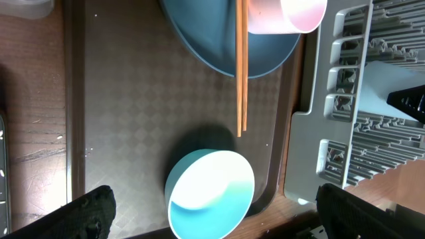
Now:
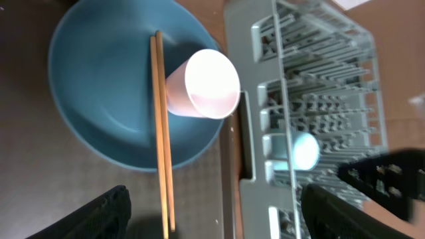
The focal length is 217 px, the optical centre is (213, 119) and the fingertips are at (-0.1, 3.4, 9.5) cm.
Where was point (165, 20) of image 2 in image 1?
out of view
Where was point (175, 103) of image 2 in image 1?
[257, 15]
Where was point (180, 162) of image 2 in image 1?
[252, 76]
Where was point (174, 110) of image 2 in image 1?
[253, 25]
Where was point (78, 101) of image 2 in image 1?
out of view
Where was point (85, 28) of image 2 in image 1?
out of view
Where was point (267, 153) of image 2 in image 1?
[331, 87]
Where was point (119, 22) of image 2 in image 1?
out of view
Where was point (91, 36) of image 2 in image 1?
out of view
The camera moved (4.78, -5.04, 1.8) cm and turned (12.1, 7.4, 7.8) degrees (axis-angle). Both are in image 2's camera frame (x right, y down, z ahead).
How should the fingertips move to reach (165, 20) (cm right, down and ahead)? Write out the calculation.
Match in image 1: out of view, so can't triangulate
Estimated depth ≈ 27.4 cm
Right of the camera ≈ -6.2 cm
Down from the camera ≈ -12.6 cm
Offset = (right, down, depth) - fingertips = (-6.2, -12.6, 27.4) - (-0.1, 3.4, 9.5) = (-6.1, -16.0, 17.9) cm
Would closing now pinch that exact spot? no
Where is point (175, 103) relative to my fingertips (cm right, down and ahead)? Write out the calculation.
Match in image 1: (257, 15)
Lens distortion: small
Corrected for the turn = (257, 15) rotated by (-12.1, -7.4, -7.8) degrees = (216, 65)
Disparity in x = 216 - 175 = 41 px
Pixels from centre = 216 - 213 = 3 px
Depth = (focal length × move right - pixels from centre × move ahead) / disparity = (217 × 4.78 - 3 × 1.8) / 41 = (1037.26 - 5.4) / 41 = 1031.86 / 41 = 25.2 cm
Right of the camera = (x - centre x) × depth / focal length = (175 - 213) × 25.2 / 217 = -4.4 cm
Down from the camera = (y - centre y) × depth / focal length = (103 - 119) × 25.2 / 217 = -1.9 cm
Offset = (right, down, depth) - fingertips = (-4.4, -1.9, 25.2) - (-0.1, 3.4, 9.5) = (-4.3, -5.3, 15.7) cm
Would closing now pinch that exact spot? no
